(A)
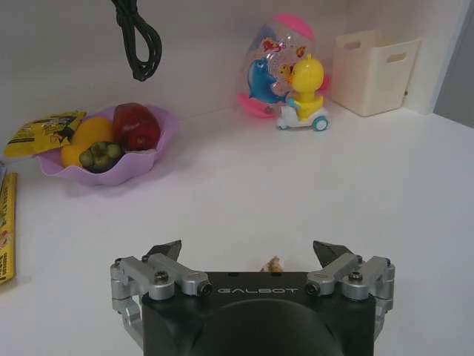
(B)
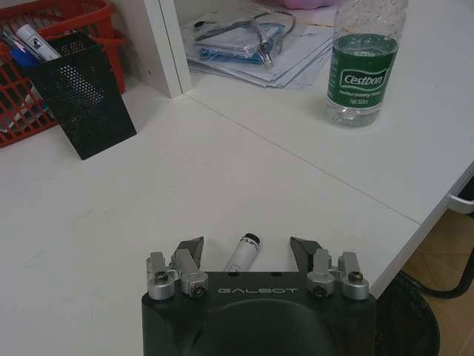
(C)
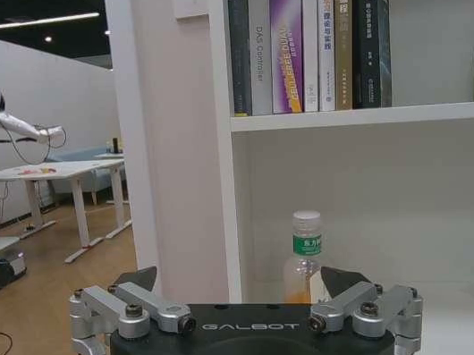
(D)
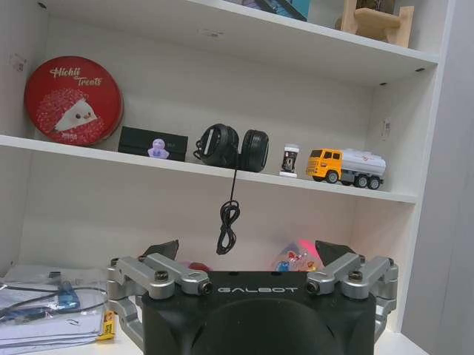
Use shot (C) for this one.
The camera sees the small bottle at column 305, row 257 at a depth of 0.509 m.
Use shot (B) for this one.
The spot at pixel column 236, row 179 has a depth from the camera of 0.288 m.
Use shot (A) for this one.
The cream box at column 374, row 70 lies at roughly 0.487 m from the camera.
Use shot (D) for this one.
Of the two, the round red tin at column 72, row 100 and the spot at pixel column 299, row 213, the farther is the spot at pixel column 299, row 213.
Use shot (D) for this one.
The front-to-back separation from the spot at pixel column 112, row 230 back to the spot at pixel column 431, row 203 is 0.172 m.
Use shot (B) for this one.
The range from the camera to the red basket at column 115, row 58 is 0.405 m.
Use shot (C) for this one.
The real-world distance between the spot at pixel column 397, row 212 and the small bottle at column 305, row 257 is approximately 0.291 m.
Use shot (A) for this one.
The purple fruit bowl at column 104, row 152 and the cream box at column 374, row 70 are 0.453 m apart.
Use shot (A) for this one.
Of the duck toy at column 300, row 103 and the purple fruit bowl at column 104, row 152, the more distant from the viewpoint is the duck toy.
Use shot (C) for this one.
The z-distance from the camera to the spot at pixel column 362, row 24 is 0.472 m.
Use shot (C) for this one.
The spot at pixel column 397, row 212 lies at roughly 0.704 m from the camera.
